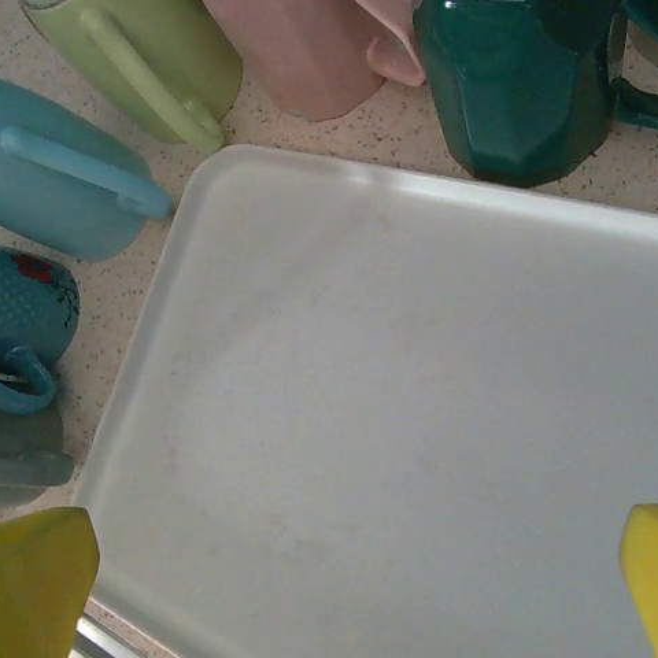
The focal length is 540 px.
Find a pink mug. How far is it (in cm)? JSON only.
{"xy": [306, 48], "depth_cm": 25.6}
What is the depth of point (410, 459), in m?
0.26
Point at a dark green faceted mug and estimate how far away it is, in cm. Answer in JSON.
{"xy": [518, 82], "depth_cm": 19.3}
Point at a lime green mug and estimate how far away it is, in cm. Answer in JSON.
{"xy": [141, 62], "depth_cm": 26.7}
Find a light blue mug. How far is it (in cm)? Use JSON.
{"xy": [25, 158], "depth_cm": 26.8}
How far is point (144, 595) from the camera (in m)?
0.29
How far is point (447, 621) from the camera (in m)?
0.24
